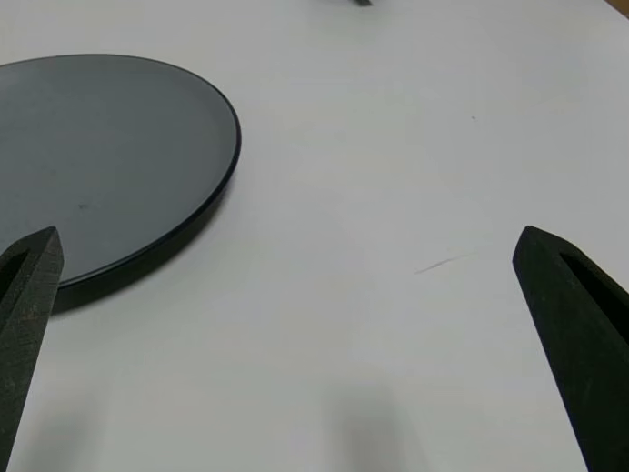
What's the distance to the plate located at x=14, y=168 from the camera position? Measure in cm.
32.2 centimetres
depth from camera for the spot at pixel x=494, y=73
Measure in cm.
43.6 centimetres
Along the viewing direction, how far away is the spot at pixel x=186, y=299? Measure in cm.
26.2 centimetres
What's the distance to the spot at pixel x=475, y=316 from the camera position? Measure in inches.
10.4 inches
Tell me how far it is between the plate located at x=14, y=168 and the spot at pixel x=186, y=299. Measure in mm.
145 millimetres
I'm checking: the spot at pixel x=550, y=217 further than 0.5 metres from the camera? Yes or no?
no
